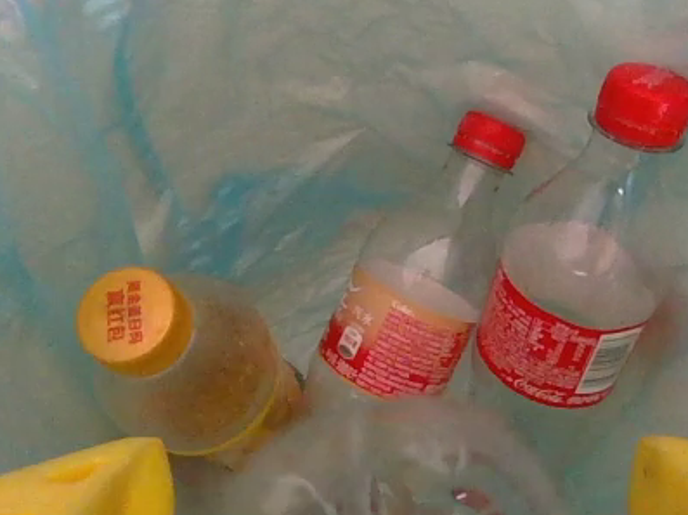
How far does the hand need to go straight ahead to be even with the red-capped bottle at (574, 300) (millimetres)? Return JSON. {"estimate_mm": 127}
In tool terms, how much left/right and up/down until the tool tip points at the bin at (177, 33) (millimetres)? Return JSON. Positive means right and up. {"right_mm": -70, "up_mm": 29}
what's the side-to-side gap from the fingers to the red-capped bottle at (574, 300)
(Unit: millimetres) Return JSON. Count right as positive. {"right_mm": 60}
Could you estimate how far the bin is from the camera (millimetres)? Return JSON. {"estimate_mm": 216}
